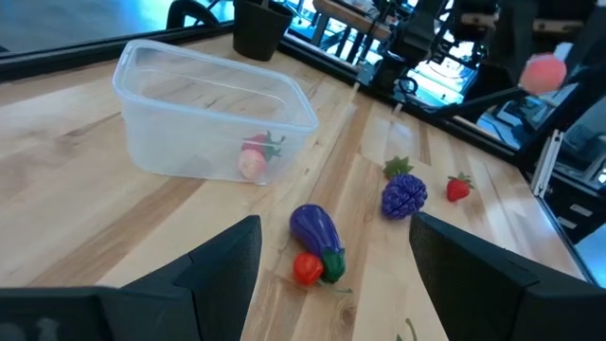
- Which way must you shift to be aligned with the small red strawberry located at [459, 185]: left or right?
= right
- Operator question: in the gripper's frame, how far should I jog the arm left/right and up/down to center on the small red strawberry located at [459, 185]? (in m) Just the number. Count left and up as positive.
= -0.218, -0.116
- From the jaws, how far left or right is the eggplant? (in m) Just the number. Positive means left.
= 0.004
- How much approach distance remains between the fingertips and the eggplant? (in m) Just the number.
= 0.145
